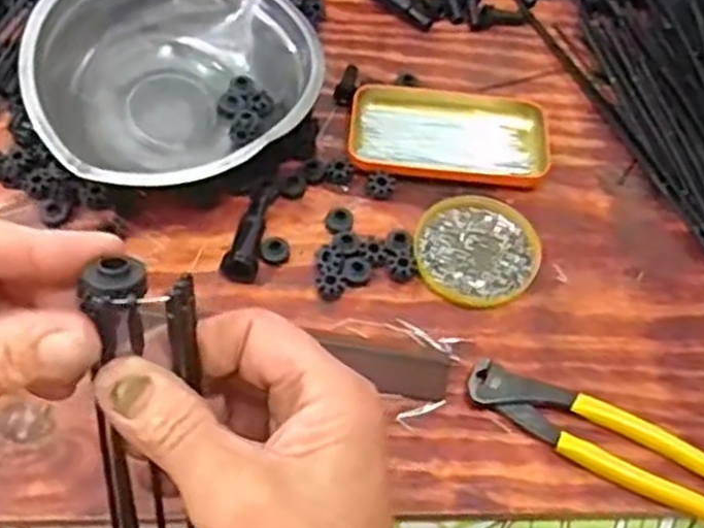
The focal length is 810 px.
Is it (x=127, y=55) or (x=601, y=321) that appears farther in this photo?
(x=127, y=55)

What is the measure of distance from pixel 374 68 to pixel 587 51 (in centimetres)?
17.9

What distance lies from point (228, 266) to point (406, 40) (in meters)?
0.279

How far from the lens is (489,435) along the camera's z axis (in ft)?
1.601

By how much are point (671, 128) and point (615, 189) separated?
72 millimetres

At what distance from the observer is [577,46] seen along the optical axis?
2.248 feet

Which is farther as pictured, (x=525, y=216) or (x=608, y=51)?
(x=608, y=51)

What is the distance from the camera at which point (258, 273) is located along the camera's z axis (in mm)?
537

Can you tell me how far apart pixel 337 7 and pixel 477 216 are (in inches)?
9.87

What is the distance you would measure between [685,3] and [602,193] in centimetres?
19.2

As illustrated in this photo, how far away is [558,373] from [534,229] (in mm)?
108

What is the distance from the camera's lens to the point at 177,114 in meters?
0.612

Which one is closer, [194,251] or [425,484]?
[425,484]

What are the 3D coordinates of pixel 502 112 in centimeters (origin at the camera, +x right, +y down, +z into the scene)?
(11.6, -11.7, 62.7)

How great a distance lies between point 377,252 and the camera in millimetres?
547

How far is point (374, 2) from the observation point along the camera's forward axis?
71.1 cm

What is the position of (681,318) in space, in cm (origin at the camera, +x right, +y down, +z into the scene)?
(21.9, 3.6, 54.2)

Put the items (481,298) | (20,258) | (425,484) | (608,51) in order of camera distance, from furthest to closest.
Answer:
(608,51)
(481,298)
(425,484)
(20,258)

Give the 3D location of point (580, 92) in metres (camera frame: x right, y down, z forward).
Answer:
(0.185, -0.139, 0.659)

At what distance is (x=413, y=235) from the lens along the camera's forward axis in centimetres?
55.6

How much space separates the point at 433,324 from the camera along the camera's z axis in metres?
0.530

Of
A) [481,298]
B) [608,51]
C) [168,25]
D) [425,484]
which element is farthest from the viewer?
[608,51]

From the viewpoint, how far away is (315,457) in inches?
9.63
